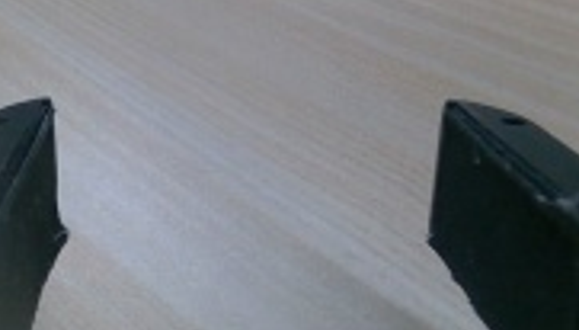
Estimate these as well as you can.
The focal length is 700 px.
[request] Find the depth of the spot at pixel x=372, y=68. (in centimeters) Use a full sentence.
[reply] The depth at the spot at pixel x=372, y=68 is 18.4 centimeters.
[request] Find the depth of the spot at pixel x=273, y=75. (in centimeters) Use a full sentence.
[reply] The depth at the spot at pixel x=273, y=75 is 18.5 centimeters.
[request] Find the depth of the spot at pixel x=283, y=174. (in centimeters) Use a full sentence.
[reply] The depth at the spot at pixel x=283, y=174 is 17.0 centimeters.
[request] Find the depth of the spot at pixel x=548, y=209. (in centimeters) Use a full sentence.
[reply] The depth at the spot at pixel x=548, y=209 is 7.9 centimeters.
[request] Find the depth of the spot at pixel x=526, y=241. (in centimeters) Use a full sentence.
[reply] The depth at the spot at pixel x=526, y=241 is 8.3 centimeters.
[request] Find the depth of the spot at pixel x=311, y=257. (in centimeters) Use a full sentence.
[reply] The depth at the spot at pixel x=311, y=257 is 15.9 centimeters.
[request] I'd like the distance from the camera to the spot at pixel x=468, y=241. (in centimeters) Use a full sentence.
[reply] The estimated depth of the spot at pixel x=468, y=241 from the camera is 9.6 centimeters.
[request] If you measured straight from the spot at pixel x=283, y=174 to the spot at pixel x=311, y=257 with a ruler, what would you get, in centimeters? Use a full sentence.
[reply] The actual distance between the spot at pixel x=283, y=174 and the spot at pixel x=311, y=257 is close to 2.2 centimeters.
